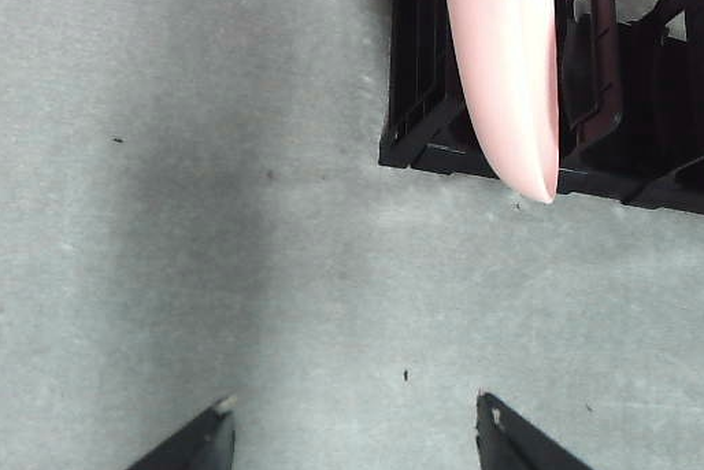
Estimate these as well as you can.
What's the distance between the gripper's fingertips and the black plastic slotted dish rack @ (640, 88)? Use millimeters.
338 mm
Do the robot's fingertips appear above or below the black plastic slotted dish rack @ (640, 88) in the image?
below
